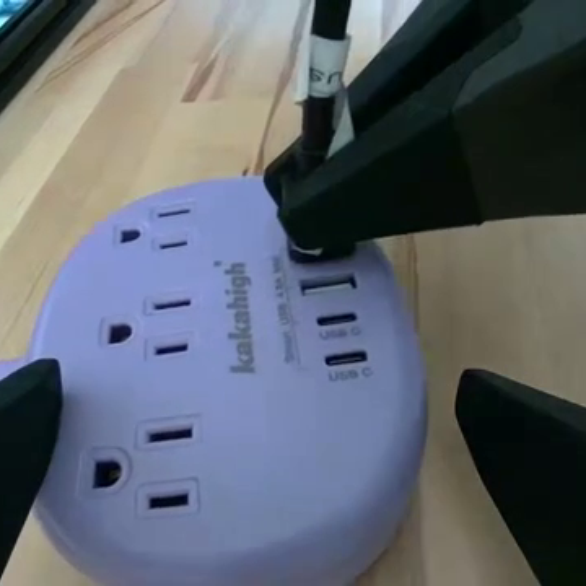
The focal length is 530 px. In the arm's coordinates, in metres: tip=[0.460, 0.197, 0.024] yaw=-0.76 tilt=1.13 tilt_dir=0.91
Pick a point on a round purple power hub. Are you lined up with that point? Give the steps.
Round purple power hub: pixel (228, 375)
Where the gripper would land, going straight down: (265, 394)
Error right in the image ≈ -0.008 m
Error up in the image ≈ 0.005 m
Image right, in the arm's axes = (cos(yaw), sin(yaw)) = (cos(-0.76), sin(-0.76)) = (0.725, -0.689)
Image up, in the arm's axes = (-sin(yaw), cos(yaw)) = (0.689, 0.725)
Move = error right × image right + error up × image up = -0.008 × (0.725, -0.689) + 0.005 × (0.689, 0.725) = (-0.002, 0.009) m
Goal = tip + move = (0.460, 0.197) + (-0.002, 0.009) = (0.458, 0.206) m
Distance to move = √((-0.002)² + 0.009²) = 0.009 m
Lined up (within 0.02 m)? 0.009 < 0.02, so yes
